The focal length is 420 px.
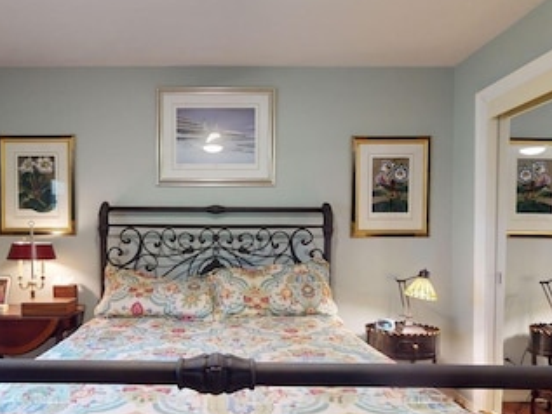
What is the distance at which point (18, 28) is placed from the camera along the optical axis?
8.22 ft

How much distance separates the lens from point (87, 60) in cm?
298

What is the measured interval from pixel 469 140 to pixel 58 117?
2955mm

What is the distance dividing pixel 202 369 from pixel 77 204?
2.74m

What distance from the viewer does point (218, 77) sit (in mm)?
3214

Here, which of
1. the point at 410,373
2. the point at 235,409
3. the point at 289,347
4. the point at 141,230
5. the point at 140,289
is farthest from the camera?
the point at 141,230

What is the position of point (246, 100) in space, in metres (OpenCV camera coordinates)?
(-0.25, -0.78, 3.22)

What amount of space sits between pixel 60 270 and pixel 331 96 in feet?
7.96

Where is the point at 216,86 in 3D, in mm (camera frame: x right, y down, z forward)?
(-471, -888, 3203)

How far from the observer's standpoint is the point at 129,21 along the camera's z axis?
251cm

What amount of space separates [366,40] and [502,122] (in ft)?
3.34

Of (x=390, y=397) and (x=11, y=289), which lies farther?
(x=11, y=289)

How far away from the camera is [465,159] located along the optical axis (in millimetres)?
3211

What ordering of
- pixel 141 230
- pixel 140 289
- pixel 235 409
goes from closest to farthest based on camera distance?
1. pixel 235 409
2. pixel 140 289
3. pixel 141 230

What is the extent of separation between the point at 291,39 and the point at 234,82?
0.57 metres

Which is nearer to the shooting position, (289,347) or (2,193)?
(289,347)

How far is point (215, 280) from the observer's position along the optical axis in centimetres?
276

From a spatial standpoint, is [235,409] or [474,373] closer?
[474,373]

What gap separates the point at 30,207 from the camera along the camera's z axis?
2.97m

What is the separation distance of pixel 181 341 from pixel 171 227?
1284 mm

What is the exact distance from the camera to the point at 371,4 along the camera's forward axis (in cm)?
252

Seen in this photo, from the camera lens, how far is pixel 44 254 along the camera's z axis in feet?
8.96

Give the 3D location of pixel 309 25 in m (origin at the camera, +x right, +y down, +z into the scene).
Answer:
(0.17, -1.08, 2.70)
